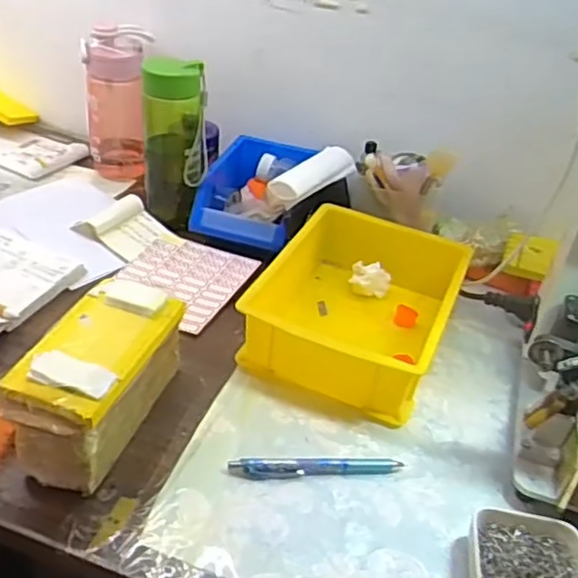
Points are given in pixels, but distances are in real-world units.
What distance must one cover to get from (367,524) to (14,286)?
0.431m

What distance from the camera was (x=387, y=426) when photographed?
59.4cm

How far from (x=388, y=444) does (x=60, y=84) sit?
2.381 ft

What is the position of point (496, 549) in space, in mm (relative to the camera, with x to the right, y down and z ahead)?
(148, 185, 471)

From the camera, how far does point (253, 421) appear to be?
579 millimetres

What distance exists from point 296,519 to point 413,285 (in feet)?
1.047

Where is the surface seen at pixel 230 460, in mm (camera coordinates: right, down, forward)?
(-48, 139, 533)

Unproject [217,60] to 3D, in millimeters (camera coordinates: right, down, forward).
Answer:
(-93, -296, 878)

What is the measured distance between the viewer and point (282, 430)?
1.872 ft

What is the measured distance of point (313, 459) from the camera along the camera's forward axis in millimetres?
535

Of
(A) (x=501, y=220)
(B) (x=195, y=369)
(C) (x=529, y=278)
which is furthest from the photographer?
(A) (x=501, y=220)

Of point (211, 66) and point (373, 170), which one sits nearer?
point (373, 170)

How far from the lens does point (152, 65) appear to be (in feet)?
2.418

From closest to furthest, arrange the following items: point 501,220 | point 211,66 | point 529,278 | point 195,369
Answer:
point 195,369 → point 529,278 → point 501,220 → point 211,66

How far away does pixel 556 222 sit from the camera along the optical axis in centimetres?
64.4

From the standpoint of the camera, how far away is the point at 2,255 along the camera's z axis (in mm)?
728

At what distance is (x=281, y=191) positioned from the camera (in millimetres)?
743

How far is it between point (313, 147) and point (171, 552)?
560mm

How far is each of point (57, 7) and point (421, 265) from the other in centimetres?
60.9

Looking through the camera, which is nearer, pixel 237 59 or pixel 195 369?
pixel 195 369

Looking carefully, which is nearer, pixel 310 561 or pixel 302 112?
pixel 310 561

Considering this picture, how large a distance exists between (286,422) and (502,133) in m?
0.419

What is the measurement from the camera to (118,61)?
849 mm
